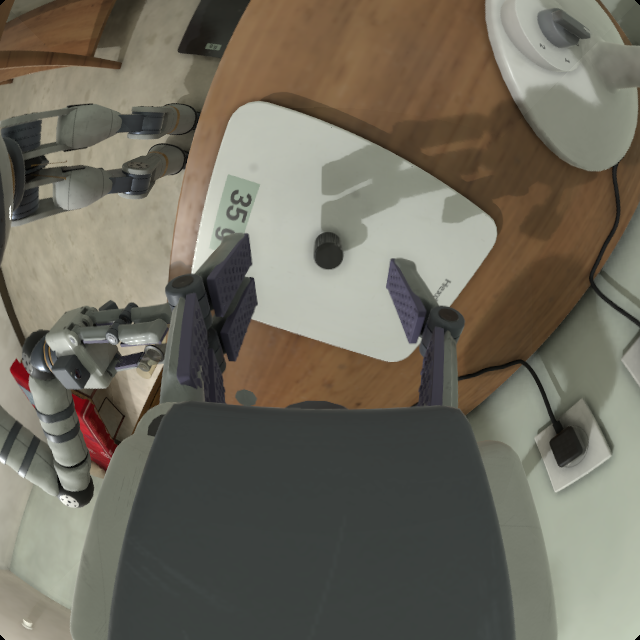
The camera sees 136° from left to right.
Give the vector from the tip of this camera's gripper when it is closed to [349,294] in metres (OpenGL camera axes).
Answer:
(0.024, 0.003, -0.086)

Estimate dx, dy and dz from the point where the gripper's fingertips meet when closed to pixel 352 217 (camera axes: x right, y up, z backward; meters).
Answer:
(0.022, 0.054, -0.046)

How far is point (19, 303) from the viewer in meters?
1.26

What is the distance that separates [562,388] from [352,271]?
1.022 feet

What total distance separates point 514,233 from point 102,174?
790mm

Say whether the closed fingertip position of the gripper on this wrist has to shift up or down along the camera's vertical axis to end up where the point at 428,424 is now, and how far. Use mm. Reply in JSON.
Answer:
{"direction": "down", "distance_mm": 27}

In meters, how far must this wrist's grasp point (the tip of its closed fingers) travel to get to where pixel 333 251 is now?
0.05

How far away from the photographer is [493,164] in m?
0.16

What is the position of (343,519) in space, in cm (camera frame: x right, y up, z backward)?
(0.2, -1.4, -1.6)

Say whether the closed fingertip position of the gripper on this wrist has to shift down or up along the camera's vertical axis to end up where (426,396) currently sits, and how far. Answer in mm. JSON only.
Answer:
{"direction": "down", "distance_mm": 40}

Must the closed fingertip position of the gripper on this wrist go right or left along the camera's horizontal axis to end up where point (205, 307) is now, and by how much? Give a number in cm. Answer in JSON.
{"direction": "left", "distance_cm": 4.3}

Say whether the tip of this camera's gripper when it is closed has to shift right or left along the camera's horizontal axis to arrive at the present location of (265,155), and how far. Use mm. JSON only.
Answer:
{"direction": "left", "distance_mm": 36}

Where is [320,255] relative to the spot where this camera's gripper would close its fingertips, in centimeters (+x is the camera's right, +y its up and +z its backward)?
(0.0, 2.5, -4.2)

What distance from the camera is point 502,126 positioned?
138 millimetres

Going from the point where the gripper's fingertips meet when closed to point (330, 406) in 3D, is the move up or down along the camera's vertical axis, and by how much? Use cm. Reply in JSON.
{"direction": "down", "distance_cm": 2.6}

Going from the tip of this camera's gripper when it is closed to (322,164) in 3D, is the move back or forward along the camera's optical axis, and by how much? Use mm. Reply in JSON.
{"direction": "forward", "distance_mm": 24}

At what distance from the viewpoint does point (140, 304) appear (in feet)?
4.24

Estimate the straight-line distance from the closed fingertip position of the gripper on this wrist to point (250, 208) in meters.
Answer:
0.09

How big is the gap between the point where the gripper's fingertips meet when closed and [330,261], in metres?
0.05

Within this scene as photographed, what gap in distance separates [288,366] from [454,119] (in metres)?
0.29
